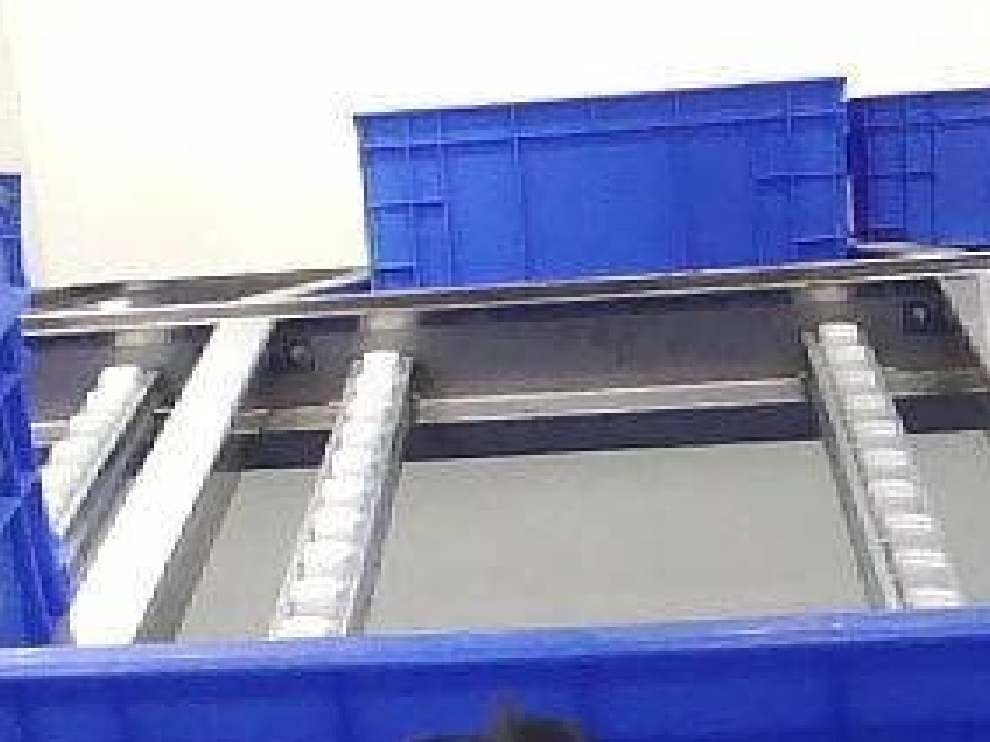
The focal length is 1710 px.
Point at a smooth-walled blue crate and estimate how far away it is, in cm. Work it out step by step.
Pixel: (683, 180)
Edges: (364, 204), (842, 167)
Size in pixels = sqrt((842 - 364)^2 + (204 - 167)^2) = 479 px
Actual size ≈ 39.3 cm
Depth = focal length * actual size / size in pixels = 1710 * 39.3 / 479 = 140.3 cm
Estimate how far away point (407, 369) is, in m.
1.094
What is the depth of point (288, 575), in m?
0.856
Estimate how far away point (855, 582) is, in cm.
87.7
